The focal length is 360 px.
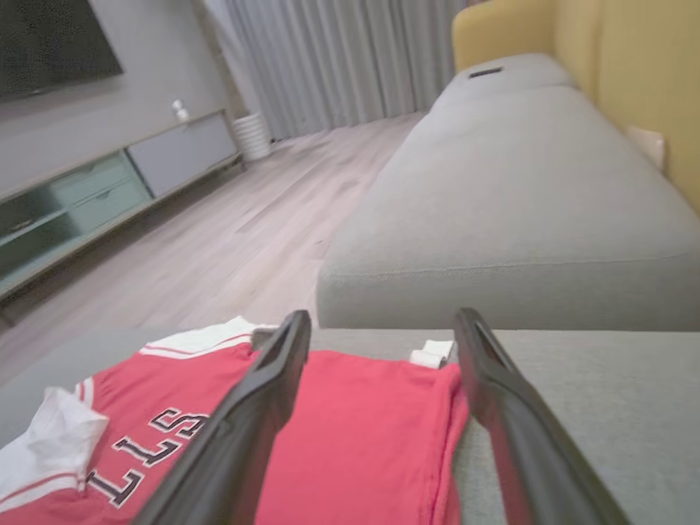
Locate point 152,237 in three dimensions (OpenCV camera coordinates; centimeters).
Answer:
(-117.3, -14.5, 223.4)

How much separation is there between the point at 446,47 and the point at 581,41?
6.974ft

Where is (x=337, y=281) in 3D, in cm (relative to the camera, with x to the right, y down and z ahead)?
(-2.0, 3.1, 56.0)

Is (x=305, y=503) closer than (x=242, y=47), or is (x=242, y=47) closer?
(x=305, y=503)

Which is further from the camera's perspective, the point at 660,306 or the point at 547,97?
the point at 547,97

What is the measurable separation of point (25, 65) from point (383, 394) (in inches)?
104.72

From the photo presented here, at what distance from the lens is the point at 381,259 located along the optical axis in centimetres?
53.8

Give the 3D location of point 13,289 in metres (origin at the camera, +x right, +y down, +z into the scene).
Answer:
(-1.539, 0.123, 1.700)

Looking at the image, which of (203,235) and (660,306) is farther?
(203,235)

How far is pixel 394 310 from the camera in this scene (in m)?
0.516

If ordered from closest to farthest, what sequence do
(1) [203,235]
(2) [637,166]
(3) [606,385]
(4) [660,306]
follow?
1. (3) [606,385]
2. (4) [660,306]
3. (2) [637,166]
4. (1) [203,235]

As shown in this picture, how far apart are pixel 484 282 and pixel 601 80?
3.491 feet

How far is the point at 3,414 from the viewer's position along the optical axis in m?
0.419

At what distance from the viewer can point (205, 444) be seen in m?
0.066

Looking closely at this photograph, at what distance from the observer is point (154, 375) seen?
1.266 ft

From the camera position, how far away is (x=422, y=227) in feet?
1.818

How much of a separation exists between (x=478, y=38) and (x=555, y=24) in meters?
0.468

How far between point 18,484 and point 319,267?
3.482 feet

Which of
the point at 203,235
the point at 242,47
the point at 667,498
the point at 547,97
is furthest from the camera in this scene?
the point at 242,47

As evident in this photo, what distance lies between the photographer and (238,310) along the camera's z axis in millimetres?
1222

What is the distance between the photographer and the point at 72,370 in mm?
464

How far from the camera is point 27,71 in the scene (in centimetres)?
198.1

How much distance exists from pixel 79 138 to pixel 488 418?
2.839 metres
